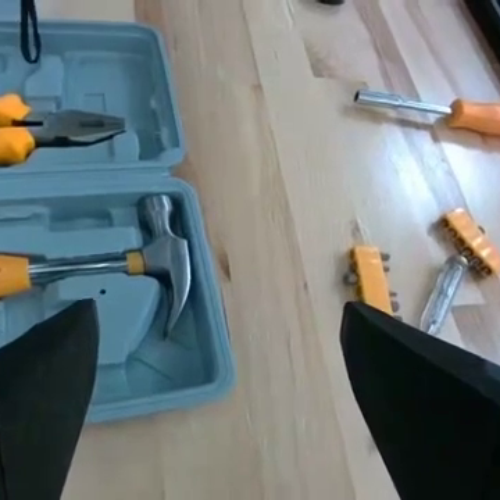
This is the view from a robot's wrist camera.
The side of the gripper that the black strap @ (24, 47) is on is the left.
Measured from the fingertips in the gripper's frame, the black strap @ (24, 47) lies 11.8 cm left, 7.4 cm up and 22.0 cm forward.
